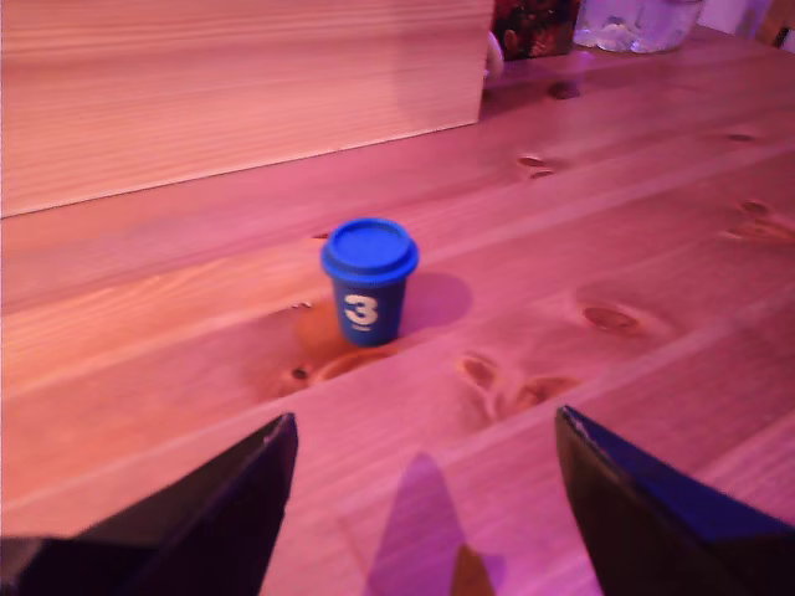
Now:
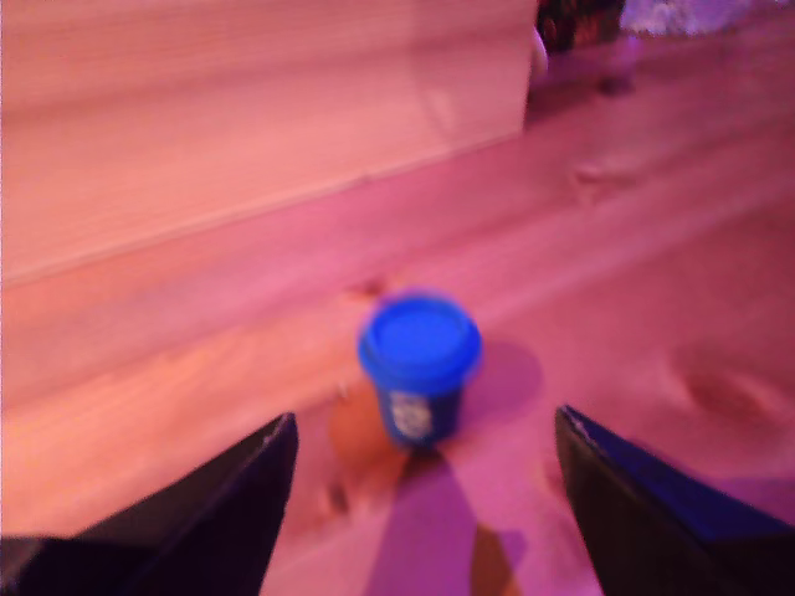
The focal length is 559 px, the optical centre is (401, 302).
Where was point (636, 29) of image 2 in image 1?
[588, 44]
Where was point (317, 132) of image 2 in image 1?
[297, 105]
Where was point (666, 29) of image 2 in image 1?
[615, 46]
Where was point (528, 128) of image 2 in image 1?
[483, 120]
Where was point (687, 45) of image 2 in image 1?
[633, 60]
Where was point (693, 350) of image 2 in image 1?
[596, 288]
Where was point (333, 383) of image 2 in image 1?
[300, 299]
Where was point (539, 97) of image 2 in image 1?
[496, 95]
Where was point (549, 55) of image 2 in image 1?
[507, 60]
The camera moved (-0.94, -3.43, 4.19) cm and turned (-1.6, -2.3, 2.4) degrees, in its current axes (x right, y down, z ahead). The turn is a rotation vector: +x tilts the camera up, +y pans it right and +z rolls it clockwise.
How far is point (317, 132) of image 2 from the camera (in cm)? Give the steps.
Same point in image 1: (297, 105)
Lens distortion: small
Without the rotation = (297, 105) rotated by (1.6, 2.3, -2.4) degrees = (311, 93)
Parallax in y = 93 − 132 = -39 px
Pixels from centre = 93 − 302 = -209 px
Depth = (focal length × move down − pixels from centre × move ahead) / parallax = (559 × (-3.43) − (-209) × 4.19) / (-39) = (-1917.37 − (-875.71)) / (-39) = -1041.66 / (-39) = 26.7 cm
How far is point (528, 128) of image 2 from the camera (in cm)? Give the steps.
Same point in image 1: (483, 120)
Lens distortion: small
Without the rotation = (483, 120) rotated by (1.6, 2.3, -2.4) degrees = (499, 98)
Parallax in y = 98 − 128 = -30 px
Pixels from centre = 98 − 302 = -204 px
Depth = (focal length × move down − pixels from centre × move ahead) / parallax = (559 × (-3.43) − (-204) × 4.19) / (-30) = (-1917.37 − (-854.76)) / (-30) = -1062.61 / (-30) = 35.4 cm
